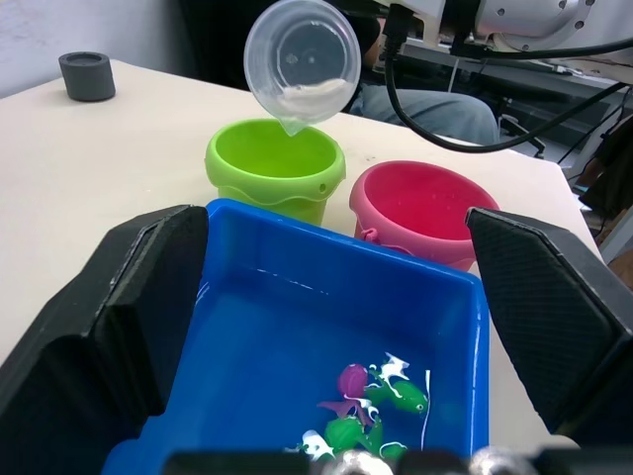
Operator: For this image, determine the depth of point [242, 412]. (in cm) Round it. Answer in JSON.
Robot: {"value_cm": 23}
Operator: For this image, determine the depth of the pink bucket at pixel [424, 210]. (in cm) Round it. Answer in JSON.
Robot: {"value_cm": 35}
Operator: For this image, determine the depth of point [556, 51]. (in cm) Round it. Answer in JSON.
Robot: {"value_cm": 26}
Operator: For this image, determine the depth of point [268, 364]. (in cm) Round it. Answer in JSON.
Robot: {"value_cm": 26}
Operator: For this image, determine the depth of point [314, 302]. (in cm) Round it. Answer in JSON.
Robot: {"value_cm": 30}
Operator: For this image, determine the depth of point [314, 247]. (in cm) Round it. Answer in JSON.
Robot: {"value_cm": 27}
